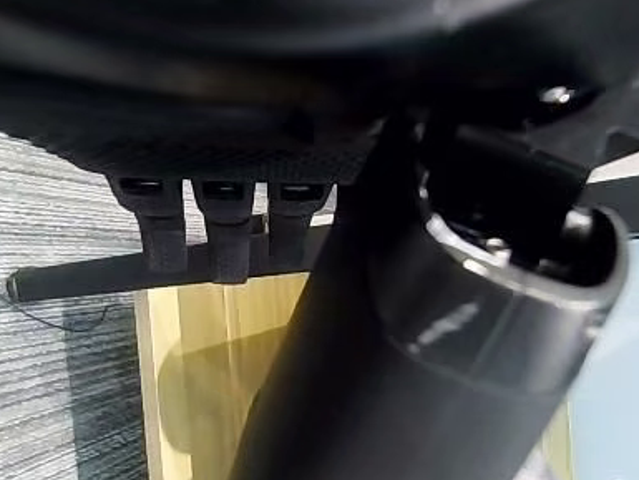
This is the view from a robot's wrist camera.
Input: If I'm looking through this camera, how far away is the spot at (115, 72)?
Output: The spot at (115, 72) sits 4.9 centimeters from the camera.
Input: Tell me how far into the scene the spot at (384, 381) sits, measured from the camera.
Output: Measured from the camera, the spot at (384, 381) is 5.6 centimeters away.
Input: From where this photo was taken, how far away is the spot at (457, 346)?
Output: The distance between the lens and the spot at (457, 346) is 5.2 centimeters.
Input: Quick one: depth of the spot at (347, 379)?
Output: Relative to the camera, the spot at (347, 379) sits at a depth of 5.9 centimeters.
Input: Could you estimate how far the spot at (103, 155) is from the camera?
Output: From the lens, the spot at (103, 155) is about 7.1 centimeters away.
